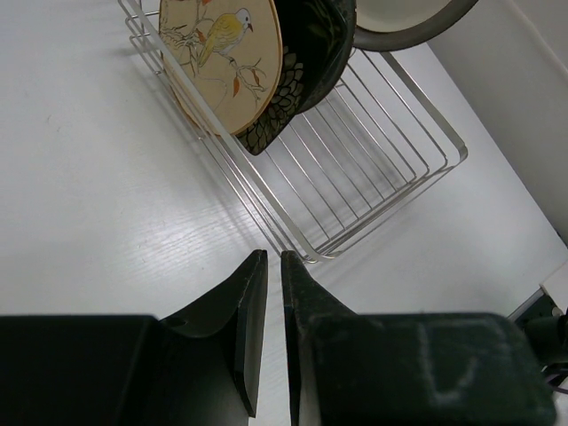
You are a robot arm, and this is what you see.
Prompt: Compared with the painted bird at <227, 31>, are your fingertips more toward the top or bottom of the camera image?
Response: Bottom

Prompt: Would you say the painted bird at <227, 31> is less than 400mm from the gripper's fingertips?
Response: Yes

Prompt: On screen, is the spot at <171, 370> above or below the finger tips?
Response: Below

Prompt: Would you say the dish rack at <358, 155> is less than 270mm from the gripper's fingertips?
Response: No

